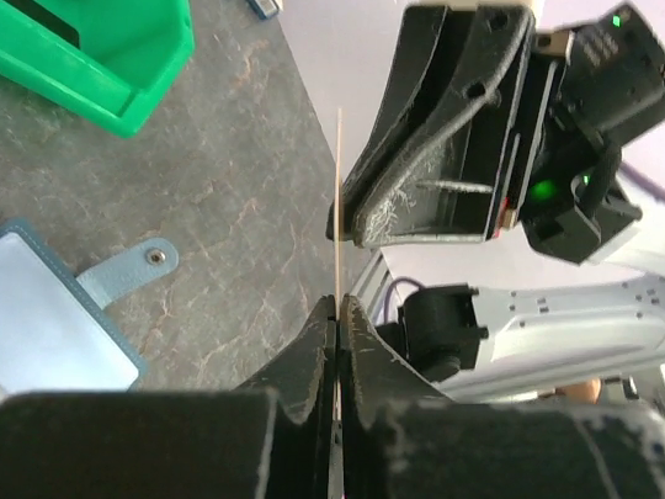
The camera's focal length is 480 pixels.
(1) Please compute the straight-line distance between point (15, 105) and point (530, 30). Give it in centimetres.
Solution: 25.5 cm
(2) Judging from the image, how far is point (275, 111) from point (655, 318)? Give it in centimetres.
Solution: 45.4 cm
(3) What depth would a depth sensor at the camera report for point (296, 304)? Give it in centimetres.
Solution: 47.7 cm
(4) Find the depth of point (275, 111). Give it in centimetres.
Solution: 57.9 cm
(5) From the camera's point of view, which is nearer: point (128, 286) or point (655, 318)?
Solution: point (128, 286)
(6) How far is point (40, 221) from me, looking through this camera? Give it in centimetres.
Solution: 24.7 cm
(7) Where along the depth axis is point (530, 30), counting from the camera? Give it in centimetres.
Solution: 19.5 cm
